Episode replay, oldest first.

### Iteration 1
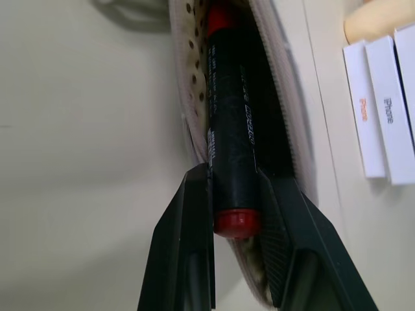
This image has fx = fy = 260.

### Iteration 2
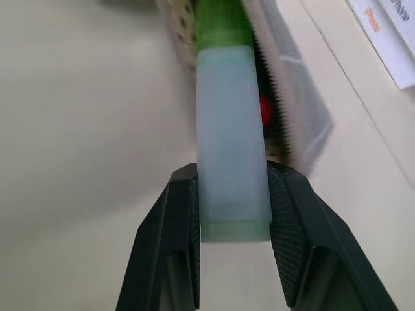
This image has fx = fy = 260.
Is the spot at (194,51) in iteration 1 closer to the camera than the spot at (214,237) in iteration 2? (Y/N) N
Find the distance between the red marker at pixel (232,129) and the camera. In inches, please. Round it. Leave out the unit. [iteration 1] 4
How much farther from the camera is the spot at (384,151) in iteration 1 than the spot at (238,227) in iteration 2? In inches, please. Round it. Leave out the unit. 10
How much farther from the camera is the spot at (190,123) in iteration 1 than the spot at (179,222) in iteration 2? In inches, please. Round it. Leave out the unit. 2
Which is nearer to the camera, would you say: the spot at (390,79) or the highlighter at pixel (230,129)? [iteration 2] highlighter at pixel (230,129)
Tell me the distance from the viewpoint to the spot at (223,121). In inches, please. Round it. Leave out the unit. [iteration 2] 3
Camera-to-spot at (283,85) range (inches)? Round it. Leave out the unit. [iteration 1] 4
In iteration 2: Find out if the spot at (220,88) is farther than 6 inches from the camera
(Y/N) N
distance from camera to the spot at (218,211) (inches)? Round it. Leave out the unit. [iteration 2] 3
